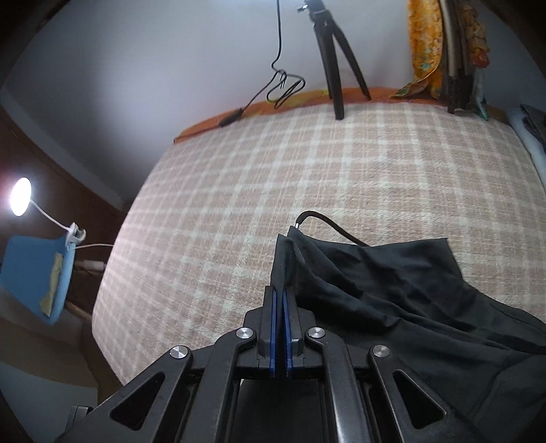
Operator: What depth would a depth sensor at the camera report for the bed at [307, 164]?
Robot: 260 mm
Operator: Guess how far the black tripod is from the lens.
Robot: 213 mm
